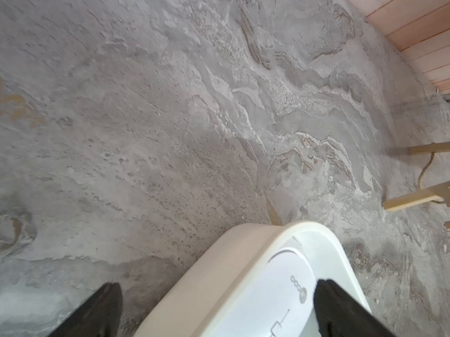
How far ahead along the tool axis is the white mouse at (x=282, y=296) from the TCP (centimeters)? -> About 3.8 centimeters, forward only.
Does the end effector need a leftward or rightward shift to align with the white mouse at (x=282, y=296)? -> The answer is right.
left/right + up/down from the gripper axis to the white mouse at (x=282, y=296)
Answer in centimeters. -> Shift 4.4 centimeters right and 6.1 centimeters down.
